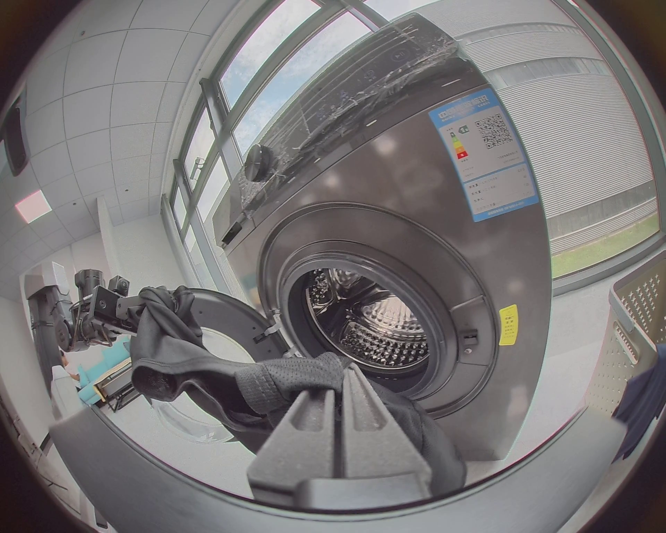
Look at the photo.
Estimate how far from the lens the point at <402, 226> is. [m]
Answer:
Approximately 0.183 m.
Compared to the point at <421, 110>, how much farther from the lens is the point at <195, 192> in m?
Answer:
Around 1.922 m, I think.
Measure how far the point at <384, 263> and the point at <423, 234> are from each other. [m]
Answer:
That's roughly 0.060 m.
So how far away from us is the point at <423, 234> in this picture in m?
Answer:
The point at <423, 234> sits about 0.173 m away.
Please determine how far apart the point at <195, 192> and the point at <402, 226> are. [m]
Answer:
Around 2.916 m, point to point.
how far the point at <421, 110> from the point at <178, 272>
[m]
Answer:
4.047 m
